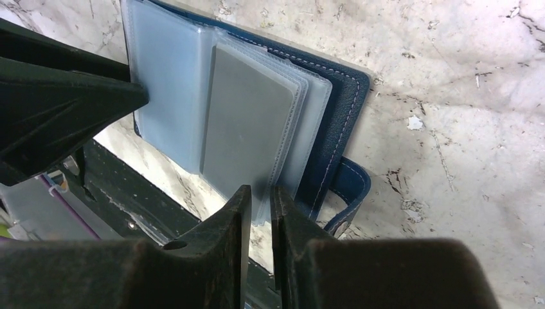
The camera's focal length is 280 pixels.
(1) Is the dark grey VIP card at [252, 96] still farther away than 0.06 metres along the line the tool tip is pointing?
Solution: no
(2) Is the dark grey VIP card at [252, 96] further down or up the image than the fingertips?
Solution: up
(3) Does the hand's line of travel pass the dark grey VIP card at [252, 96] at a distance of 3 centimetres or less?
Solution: no
